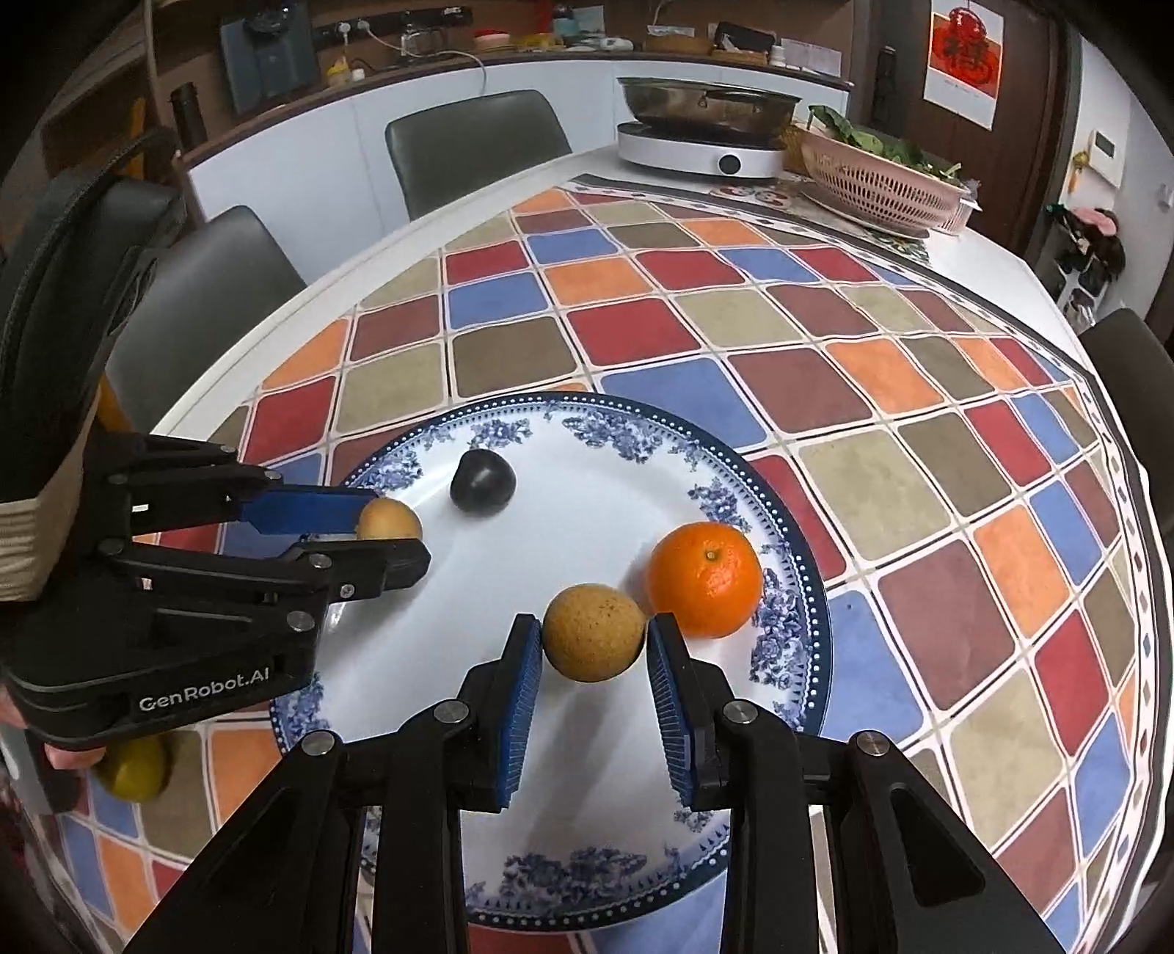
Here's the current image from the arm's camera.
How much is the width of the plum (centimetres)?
Around 2.5 cm, I'd say.

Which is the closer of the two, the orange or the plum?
It looks like the orange is nearer.

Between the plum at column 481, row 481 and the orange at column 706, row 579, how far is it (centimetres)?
Looks like 9.4 cm.

